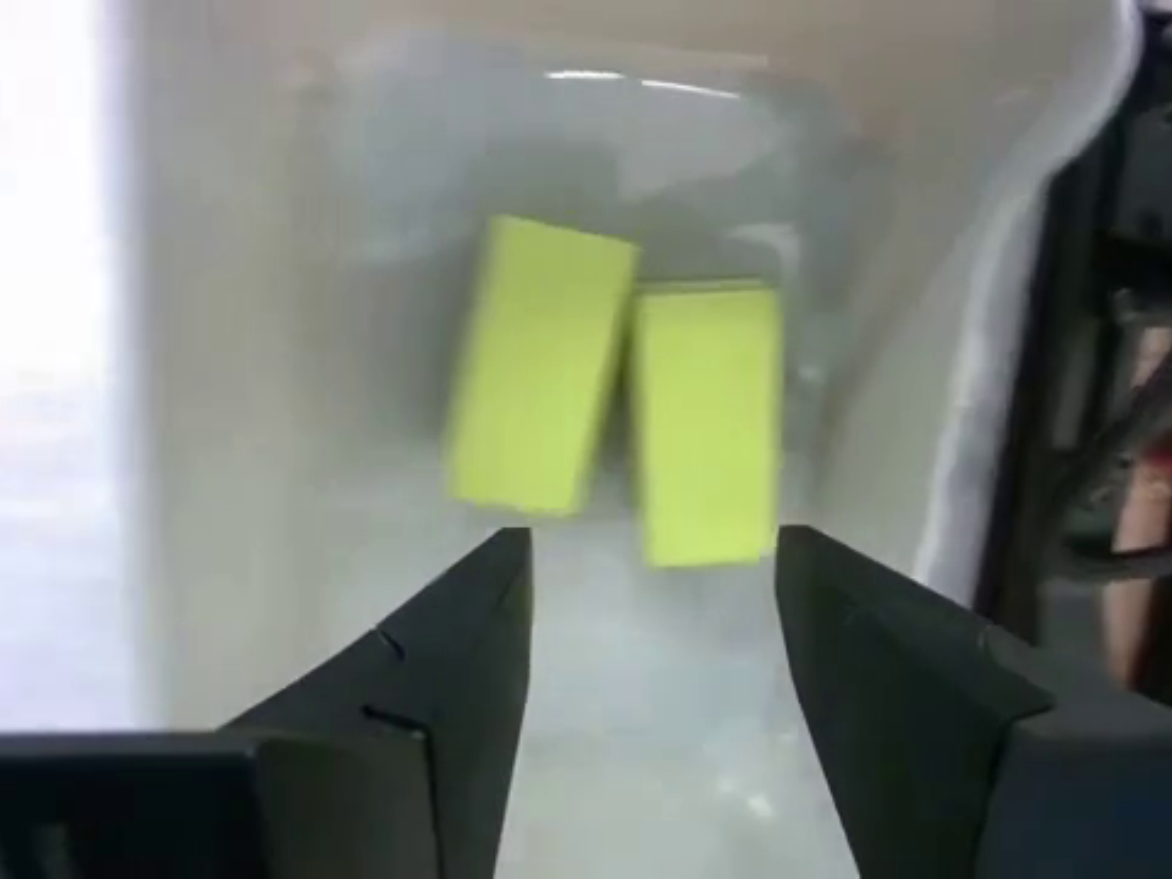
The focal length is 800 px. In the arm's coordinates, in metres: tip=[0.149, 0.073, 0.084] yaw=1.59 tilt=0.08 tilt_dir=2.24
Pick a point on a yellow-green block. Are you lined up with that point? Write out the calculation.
Yellow-green block: at (540, 352)
Where the gripper would land: (625, 426)
Error right in the picture ≈ -0.019 m
Error up in the picture ≈ 0.016 m
Picture right, in the arm's axes = (cos(yaw), sin(yaw)) = (cos(1.59), sin(1.59)) = (-0.019, 1.000)
Picture up, in the arm's axes = (-sin(yaw), cos(yaw)) = (-1.000, -0.019)
Move = error right * picture right + error up * picture up = -0.019 * (-0.019, 1.000) + 0.016 * (-1.000, -0.019) = (-0.016, -0.019) m
Target = tip + move = (0.149, 0.073) + (-0.016, -0.019) = (0.133, 0.054) m
Distance to move = sqrt((-0.016)^2 + (-0.019)^2) = 0.025 m
Lined up (within 0.02 m)? 0.025 >= 0.02, so no
